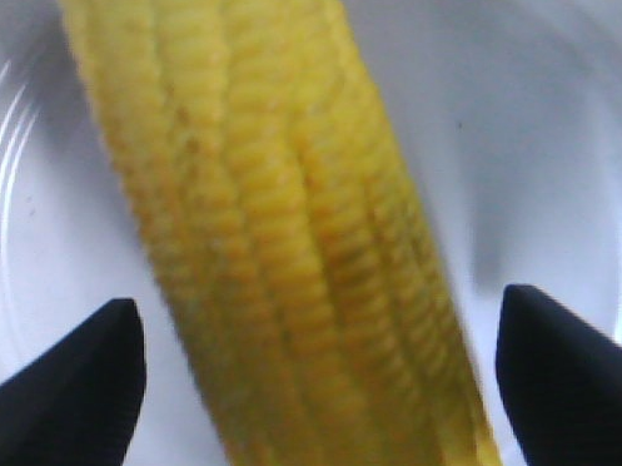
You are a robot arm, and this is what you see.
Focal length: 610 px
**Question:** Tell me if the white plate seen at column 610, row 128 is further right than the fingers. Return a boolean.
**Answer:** true

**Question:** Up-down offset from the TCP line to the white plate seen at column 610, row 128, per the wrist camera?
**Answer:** up: 35 mm

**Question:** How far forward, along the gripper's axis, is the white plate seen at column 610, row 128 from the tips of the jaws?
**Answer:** 18 mm

